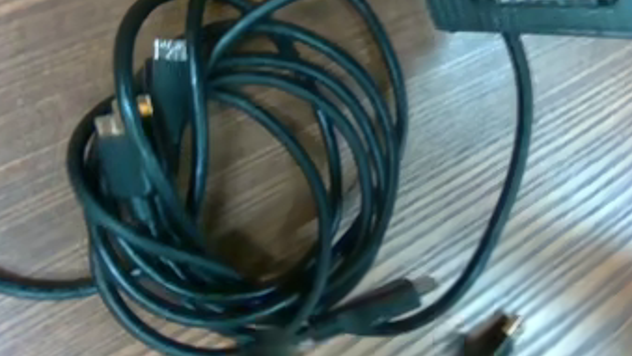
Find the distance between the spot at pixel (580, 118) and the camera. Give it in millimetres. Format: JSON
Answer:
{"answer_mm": 313}
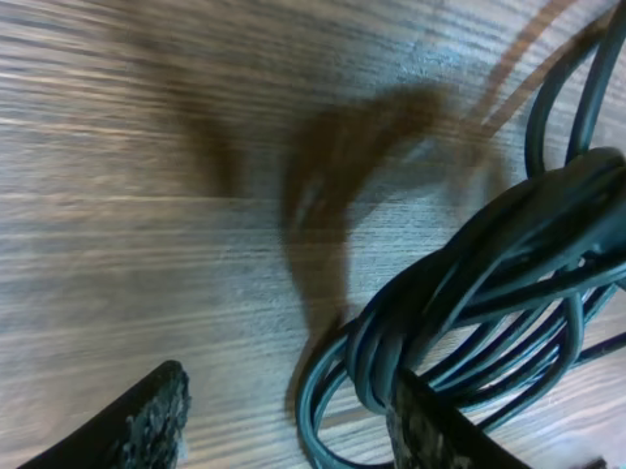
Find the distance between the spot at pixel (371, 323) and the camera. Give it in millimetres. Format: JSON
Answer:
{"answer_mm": 122}
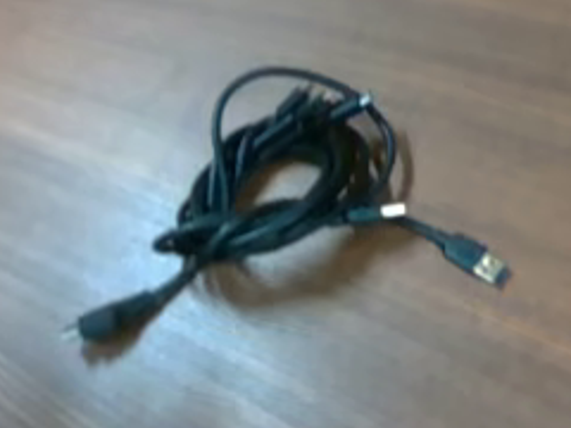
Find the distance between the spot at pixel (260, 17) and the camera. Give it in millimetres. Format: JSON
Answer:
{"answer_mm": 541}
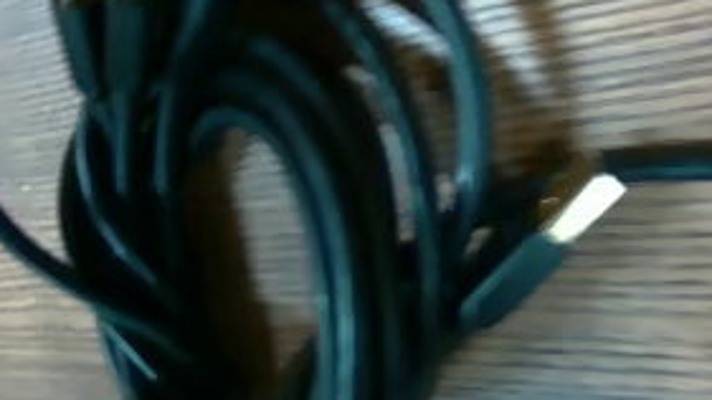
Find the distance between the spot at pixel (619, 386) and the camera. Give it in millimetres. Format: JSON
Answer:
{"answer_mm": 143}
